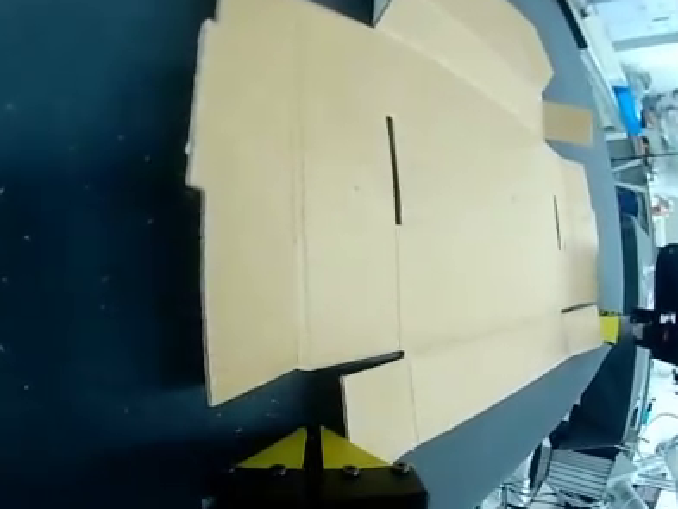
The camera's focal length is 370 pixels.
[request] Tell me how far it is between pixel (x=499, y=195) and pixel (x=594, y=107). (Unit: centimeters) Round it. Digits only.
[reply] 59
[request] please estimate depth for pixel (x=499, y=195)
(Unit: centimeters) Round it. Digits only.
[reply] 19
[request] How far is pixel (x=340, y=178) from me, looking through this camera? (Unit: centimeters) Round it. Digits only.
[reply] 12
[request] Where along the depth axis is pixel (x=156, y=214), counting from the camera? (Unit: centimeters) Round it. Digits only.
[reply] 8
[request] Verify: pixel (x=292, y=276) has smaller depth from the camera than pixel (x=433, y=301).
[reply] Yes.
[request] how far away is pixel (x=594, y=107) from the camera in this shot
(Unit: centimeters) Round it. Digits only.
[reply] 53
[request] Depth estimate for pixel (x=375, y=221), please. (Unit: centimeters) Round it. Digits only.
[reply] 13
